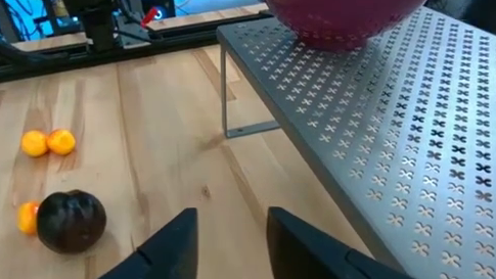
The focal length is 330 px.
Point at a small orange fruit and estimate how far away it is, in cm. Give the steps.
Pixel: (60, 140)
Edges: (47, 142), (75, 142)
Size in pixels = 75 - 47 = 28 px
Physical size ≈ 3.3 cm
Depth = focal length · physical size / size in pixels = 330 · 3.3 / 28 = 38.9 cm
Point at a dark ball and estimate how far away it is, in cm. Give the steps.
Pixel: (72, 217)
Edges: (37, 222), (105, 222)
Size in pixels = 105 - 37 = 68 px
Physical size ≈ 5.7 cm
Depth = focal length · physical size / size in pixels = 330 · 5.7 / 68 = 27.7 cm
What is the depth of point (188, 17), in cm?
74.3
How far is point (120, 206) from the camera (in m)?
0.353
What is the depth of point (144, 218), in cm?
34.0
